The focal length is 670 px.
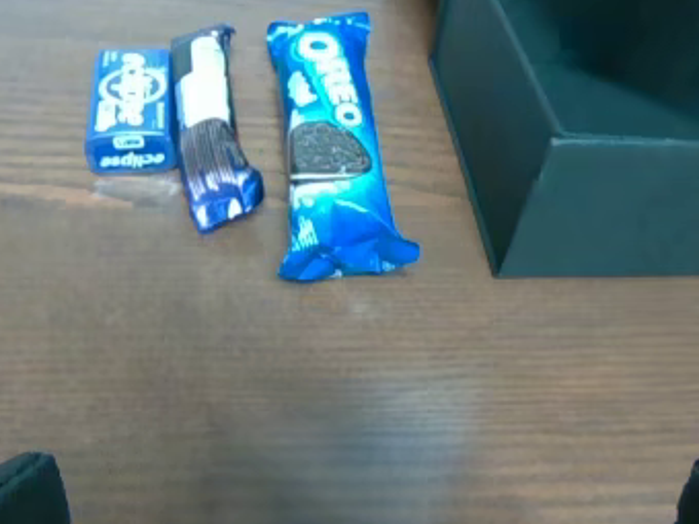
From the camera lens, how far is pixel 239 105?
1.200 feet

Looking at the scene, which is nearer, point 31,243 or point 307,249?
point 307,249

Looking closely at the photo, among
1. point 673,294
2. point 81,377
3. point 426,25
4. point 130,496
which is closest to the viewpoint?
point 130,496

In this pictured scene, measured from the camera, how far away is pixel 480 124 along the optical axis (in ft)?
1.045

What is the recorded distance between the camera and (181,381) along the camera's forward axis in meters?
0.251

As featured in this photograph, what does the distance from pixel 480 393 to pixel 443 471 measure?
3.7 cm

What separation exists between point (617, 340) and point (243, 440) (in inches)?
6.34

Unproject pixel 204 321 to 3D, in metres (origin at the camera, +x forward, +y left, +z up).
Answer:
(0.270, 0.058, -0.024)

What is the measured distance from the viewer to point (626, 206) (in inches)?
10.47

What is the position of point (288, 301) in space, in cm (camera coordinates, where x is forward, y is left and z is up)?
(28.0, 2.5, -1.6)

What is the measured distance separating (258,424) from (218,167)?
11.5cm

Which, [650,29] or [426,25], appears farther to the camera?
[426,25]

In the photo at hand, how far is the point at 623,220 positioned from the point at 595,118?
13.8 cm

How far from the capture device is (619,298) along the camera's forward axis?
0.298 meters

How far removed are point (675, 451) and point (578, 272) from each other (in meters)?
0.086

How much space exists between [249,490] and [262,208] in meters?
0.135

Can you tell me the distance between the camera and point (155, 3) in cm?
43.0

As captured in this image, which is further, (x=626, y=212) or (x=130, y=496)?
(x=626, y=212)

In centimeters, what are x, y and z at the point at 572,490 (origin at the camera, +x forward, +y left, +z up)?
(23.6, -8.0, -8.1)

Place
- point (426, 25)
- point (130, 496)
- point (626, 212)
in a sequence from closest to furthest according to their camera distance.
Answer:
point (130, 496), point (626, 212), point (426, 25)

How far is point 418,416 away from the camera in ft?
0.822

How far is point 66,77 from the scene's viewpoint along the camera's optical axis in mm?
369

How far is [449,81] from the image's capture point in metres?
0.372
